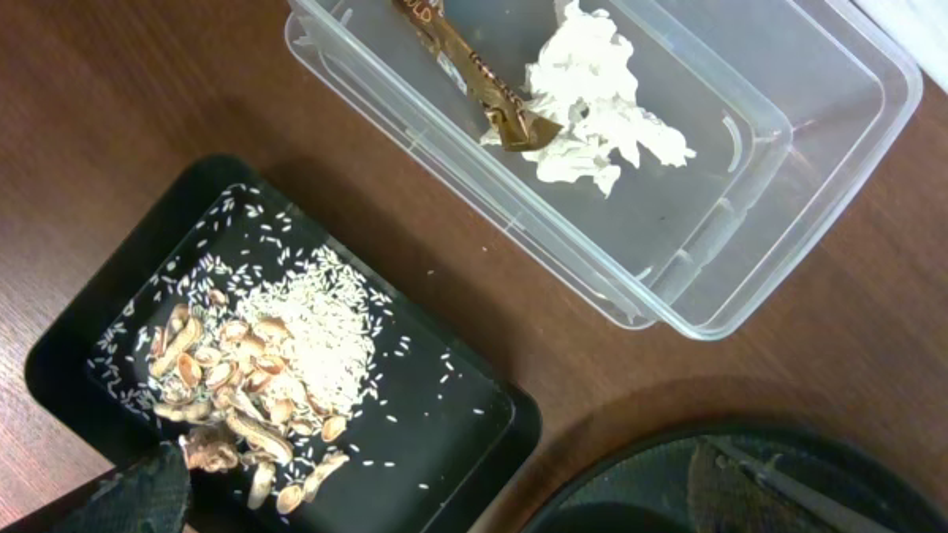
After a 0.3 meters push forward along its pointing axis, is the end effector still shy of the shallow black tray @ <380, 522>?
Nope.
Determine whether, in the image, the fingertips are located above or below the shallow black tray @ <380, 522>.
Above.
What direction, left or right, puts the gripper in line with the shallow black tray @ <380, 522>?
left
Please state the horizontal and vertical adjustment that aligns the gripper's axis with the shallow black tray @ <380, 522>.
Left by 0.042 meters, down by 0.221 meters.
